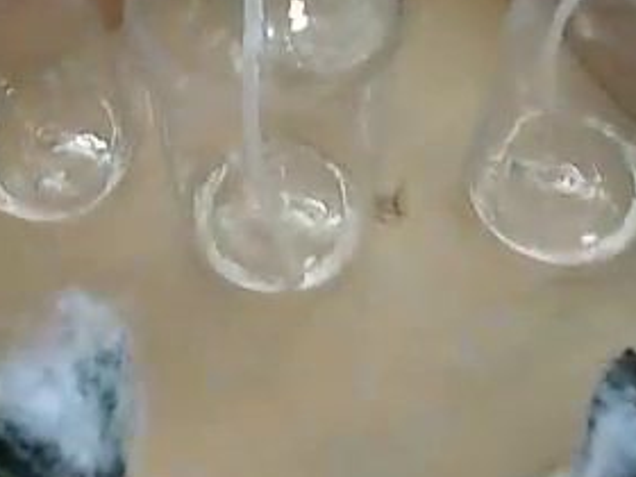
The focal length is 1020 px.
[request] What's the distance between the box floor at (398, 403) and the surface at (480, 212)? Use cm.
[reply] Around 4.4 cm.
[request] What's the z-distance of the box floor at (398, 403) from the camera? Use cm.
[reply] It's 21.3 cm away.
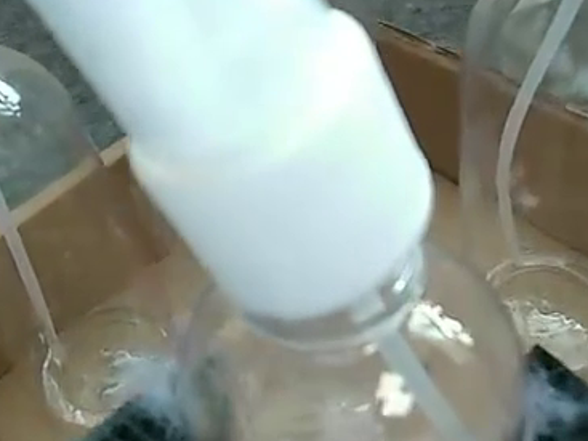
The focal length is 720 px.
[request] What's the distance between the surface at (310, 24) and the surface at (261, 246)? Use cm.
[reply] Around 2.0 cm.
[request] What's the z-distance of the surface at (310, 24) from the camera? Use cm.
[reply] It's 6.3 cm away.
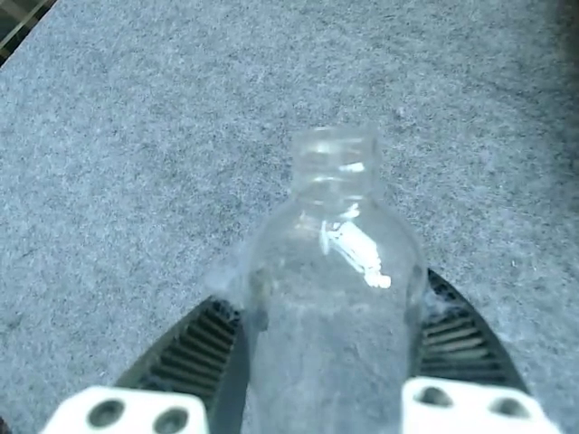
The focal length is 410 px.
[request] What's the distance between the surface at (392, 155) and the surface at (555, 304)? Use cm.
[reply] Around 9.8 cm.
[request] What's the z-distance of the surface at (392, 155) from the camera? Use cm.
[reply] It's 21.2 cm away.
